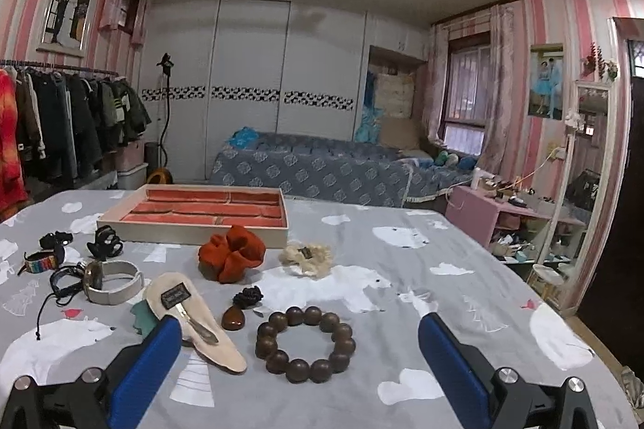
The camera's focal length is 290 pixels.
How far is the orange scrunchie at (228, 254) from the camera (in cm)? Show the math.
Physical span ≈ 7.1 cm
Edge pixels: (212, 273), (253, 233)
Apparent span = √((253 − 212)² + (273 − 233)²) = 57 px
Depth = focal length × physical span / apparent span = 290 × 7.1 / 57 = 36.1 cm
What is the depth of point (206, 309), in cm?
26.1
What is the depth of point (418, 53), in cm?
322.9
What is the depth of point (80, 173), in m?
1.80
